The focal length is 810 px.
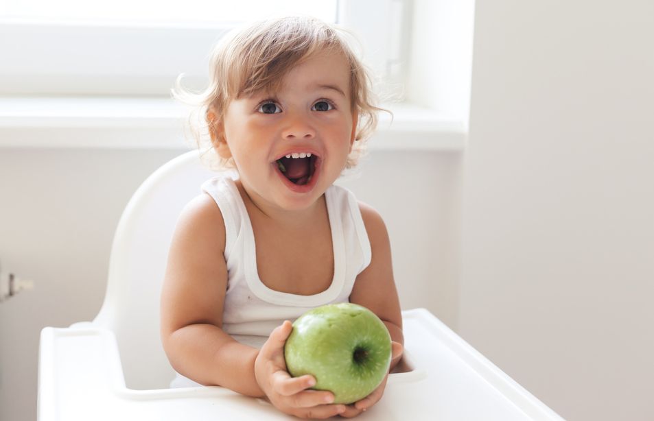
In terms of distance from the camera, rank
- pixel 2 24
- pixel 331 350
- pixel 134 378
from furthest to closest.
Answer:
pixel 2 24 > pixel 134 378 > pixel 331 350

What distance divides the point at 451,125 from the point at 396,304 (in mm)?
341

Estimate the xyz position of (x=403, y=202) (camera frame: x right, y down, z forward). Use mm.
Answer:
(120, -12, 1256)

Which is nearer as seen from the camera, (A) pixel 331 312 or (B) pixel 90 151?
(A) pixel 331 312

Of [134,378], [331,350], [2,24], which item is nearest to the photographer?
[331,350]

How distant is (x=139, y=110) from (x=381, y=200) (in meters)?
0.39

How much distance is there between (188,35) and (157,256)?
45 centimetres

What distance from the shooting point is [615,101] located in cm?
122

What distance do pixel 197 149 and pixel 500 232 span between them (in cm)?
47

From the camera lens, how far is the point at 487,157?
1189mm

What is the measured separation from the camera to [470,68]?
1169 millimetres

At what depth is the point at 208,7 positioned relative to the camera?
1.35 m

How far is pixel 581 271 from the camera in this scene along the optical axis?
1.26m

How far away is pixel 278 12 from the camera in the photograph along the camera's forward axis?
971 millimetres

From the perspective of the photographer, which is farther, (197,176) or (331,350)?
(197,176)

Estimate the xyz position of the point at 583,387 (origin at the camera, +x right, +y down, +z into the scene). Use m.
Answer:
(0.42, 0.29, 1.31)

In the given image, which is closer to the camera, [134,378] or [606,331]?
[134,378]

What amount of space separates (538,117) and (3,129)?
2.48ft

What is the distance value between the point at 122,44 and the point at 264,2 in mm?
249

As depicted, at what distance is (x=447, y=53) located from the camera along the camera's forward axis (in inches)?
49.7

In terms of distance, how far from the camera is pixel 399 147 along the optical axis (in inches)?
46.7

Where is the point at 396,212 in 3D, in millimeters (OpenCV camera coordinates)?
(109, 4, 1259)

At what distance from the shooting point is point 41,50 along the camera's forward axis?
127 cm
